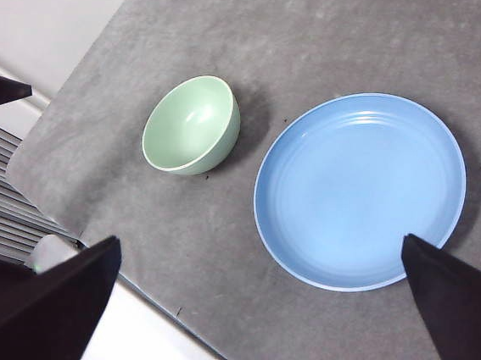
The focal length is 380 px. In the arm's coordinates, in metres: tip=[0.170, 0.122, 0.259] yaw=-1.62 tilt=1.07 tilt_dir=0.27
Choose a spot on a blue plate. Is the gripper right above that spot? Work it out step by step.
Blue plate: at (366, 171)
Spot straight below the gripper: (417, 351)
Gap right in the picture ≈ -0.010 m
Gap up in the picture ≈ 0.158 m
Picture right, in the arm's axes = (cos(yaw), sin(yaw)) = (cos(-1.62), sin(-1.62)) = (-0.049, -0.999)
Picture up, in the arm's axes = (-sin(yaw), cos(yaw)) = (0.999, -0.049)
Move = gap right * picture right + gap up * picture up = -0.010 * (-0.049, -0.999) + 0.158 * (0.999, -0.049) = (0.158, 0.002) m
New position = tip + move = (0.170, 0.122) + (0.158, 0.002) = (0.328, 0.124) m
Distance to move = sqrt(0.158^2 + 0.002^2) = 0.158 m
Lined up (within 0.02 m)? 0.158 >= 0.02, so no
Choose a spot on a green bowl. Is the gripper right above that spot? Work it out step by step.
Green bowl: at (191, 131)
Spot straight below the gripper: (417, 351)
Gap right in the picture ≈ -0.235 m
Gap up in the picture ≈ 0.288 m
Picture right, in the arm's axes = (cos(yaw), sin(yaw)) = (cos(-1.62), sin(-1.62)) = (-0.049, -0.999)
Picture up, in the arm's axes = (-sin(yaw), cos(yaw)) = (0.999, -0.049)
Move = gap right * picture right + gap up * picture up = -0.235 * (-0.049, -0.999) + 0.288 * (0.999, -0.049) = (0.299, 0.221) m
New position = tip + move = (0.170, 0.122) + (0.299, 0.221) = (0.469, 0.343) m
Distance to move = sqrt(0.299^2 + 0.221^2) = 0.372 m
Lined up (within 0.02 m)? 0.372 >= 0.02, so no
